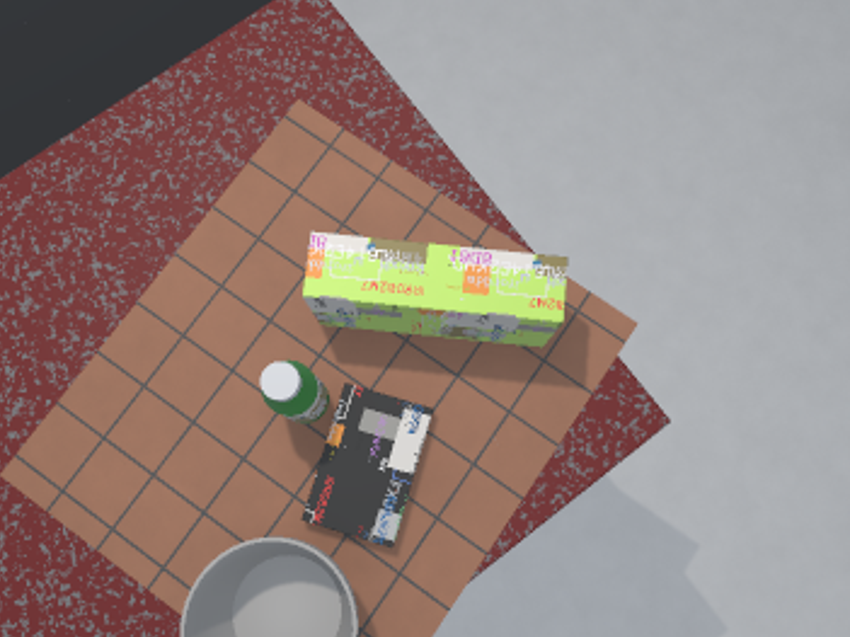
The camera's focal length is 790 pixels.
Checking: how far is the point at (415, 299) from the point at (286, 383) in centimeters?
12
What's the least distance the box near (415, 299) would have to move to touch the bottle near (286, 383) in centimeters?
5
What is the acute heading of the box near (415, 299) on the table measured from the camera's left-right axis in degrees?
6
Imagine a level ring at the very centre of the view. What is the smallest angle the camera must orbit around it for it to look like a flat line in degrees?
78
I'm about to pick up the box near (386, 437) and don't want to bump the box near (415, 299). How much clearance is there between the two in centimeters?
6
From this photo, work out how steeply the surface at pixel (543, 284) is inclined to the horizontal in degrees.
0
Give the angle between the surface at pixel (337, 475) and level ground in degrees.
0
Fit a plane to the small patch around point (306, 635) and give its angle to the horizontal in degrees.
0
